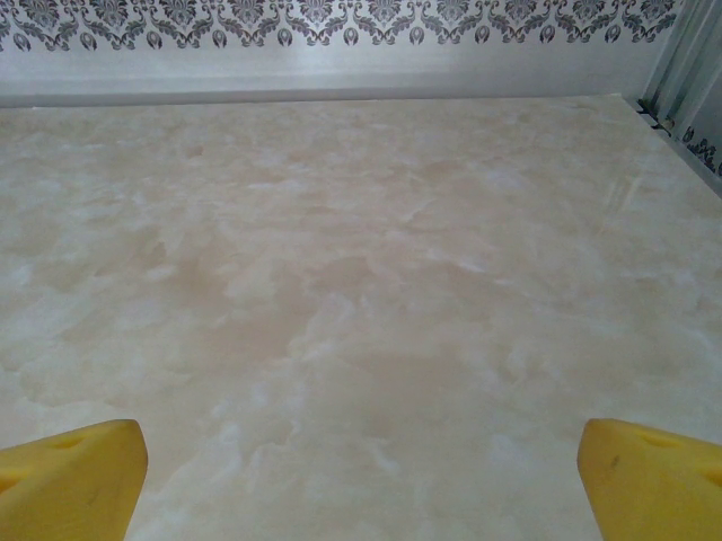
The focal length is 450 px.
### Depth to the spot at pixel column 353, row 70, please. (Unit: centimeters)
41.7

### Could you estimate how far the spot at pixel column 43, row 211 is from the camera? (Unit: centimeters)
29.3

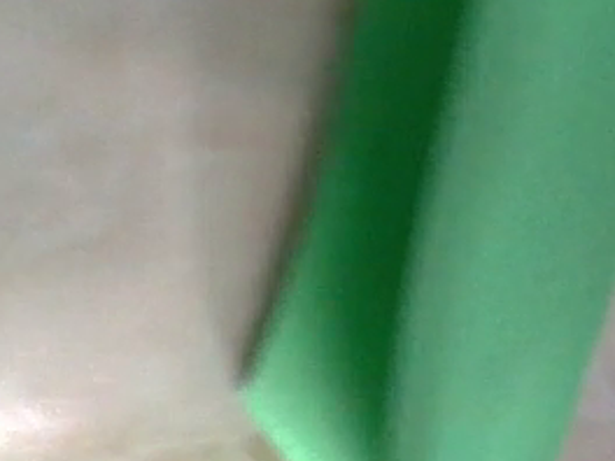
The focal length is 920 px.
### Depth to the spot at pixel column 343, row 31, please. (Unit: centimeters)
12.6

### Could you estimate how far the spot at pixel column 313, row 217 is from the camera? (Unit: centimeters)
13.5

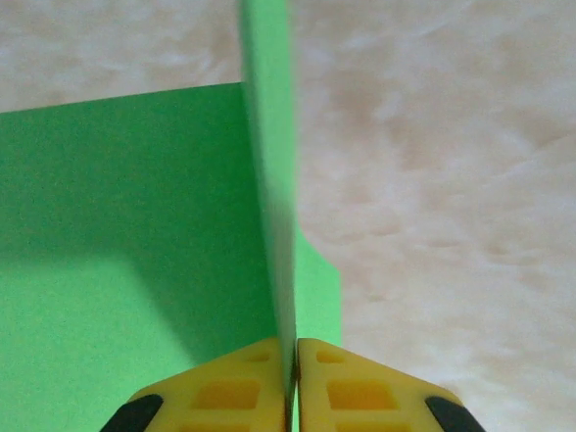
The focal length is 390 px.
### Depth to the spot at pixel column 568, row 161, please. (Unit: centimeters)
25.5

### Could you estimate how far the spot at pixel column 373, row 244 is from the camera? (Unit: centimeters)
26.4

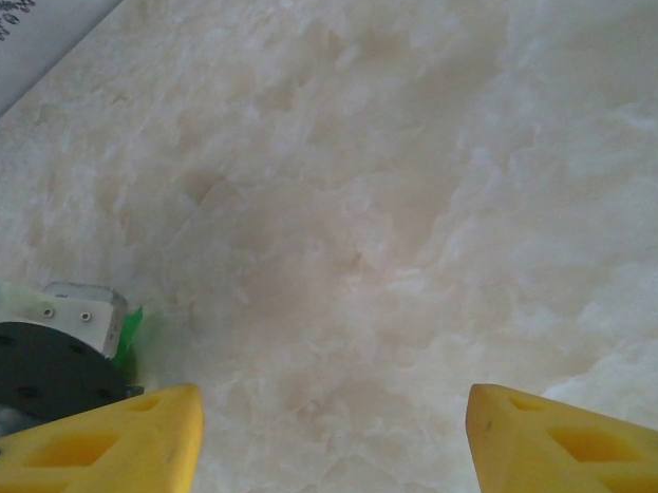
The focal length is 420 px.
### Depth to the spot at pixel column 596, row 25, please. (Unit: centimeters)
18.8

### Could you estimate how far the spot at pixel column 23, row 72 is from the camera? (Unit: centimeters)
53.1

